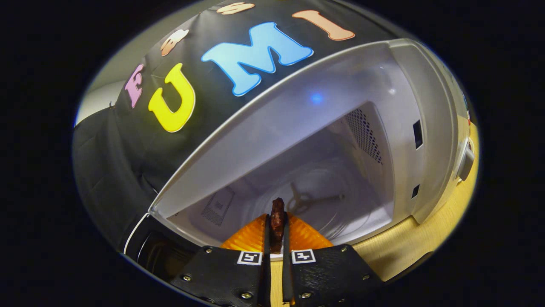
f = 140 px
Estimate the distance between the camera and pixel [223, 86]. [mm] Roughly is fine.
Around 419 mm.
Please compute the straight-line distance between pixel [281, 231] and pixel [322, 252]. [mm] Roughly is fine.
Around 49 mm.
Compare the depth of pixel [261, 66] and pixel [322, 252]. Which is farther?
Pixel [261, 66].
